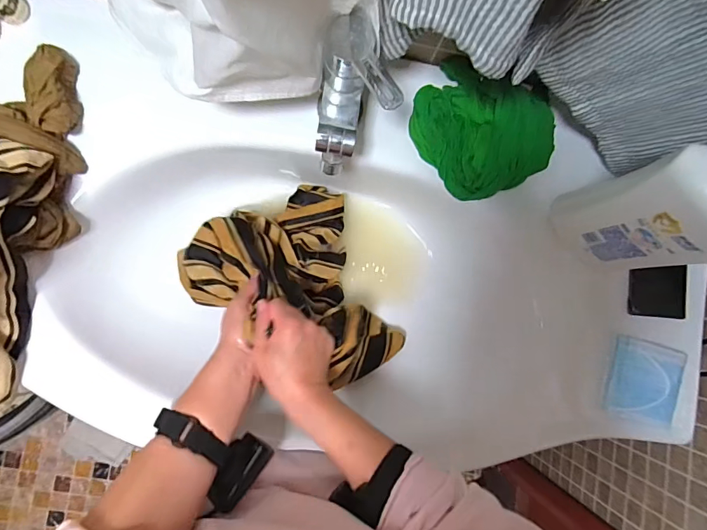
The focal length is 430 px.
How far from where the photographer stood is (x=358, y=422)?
1.375 feet

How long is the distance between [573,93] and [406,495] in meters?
0.415

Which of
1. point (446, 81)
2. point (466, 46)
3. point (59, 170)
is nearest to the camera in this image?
point (466, 46)

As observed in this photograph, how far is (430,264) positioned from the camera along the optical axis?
624 millimetres

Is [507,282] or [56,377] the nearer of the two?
[56,377]

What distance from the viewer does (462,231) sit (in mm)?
602

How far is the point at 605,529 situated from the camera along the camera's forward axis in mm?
846

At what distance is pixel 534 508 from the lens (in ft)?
3.641

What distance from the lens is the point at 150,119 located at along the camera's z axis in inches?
21.80

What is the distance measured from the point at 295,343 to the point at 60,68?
40.1cm

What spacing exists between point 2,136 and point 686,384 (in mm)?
852

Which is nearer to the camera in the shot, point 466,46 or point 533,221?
point 466,46

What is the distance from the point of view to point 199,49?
35.3cm

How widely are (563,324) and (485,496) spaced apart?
0.890 feet

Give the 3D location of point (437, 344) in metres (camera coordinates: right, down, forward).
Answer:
(0.117, 0.111, 0.607)

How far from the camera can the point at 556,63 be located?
1.348ft

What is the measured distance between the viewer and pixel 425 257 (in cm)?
62.7

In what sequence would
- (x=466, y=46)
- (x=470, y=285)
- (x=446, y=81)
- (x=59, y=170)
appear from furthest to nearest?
(x=470, y=285)
(x=446, y=81)
(x=59, y=170)
(x=466, y=46)

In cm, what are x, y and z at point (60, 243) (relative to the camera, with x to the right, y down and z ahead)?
(-32.9, -2.4, 48.7)

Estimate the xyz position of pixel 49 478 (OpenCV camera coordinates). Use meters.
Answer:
(-0.947, 0.667, 1.348)

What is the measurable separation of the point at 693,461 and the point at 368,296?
573 mm

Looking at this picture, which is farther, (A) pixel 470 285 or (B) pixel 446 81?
(A) pixel 470 285

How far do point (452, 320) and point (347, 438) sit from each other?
261 millimetres
